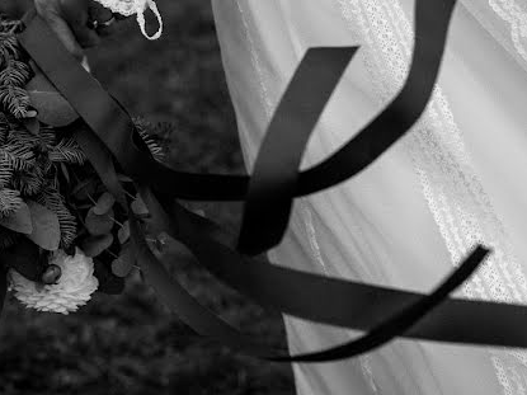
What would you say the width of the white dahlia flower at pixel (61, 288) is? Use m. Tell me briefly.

It's about 0.08 m across.

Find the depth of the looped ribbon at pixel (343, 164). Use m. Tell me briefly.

Somewhere near 1.46 m.

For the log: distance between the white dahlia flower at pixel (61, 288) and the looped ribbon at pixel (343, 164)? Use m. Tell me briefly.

About 0.36 m apart.

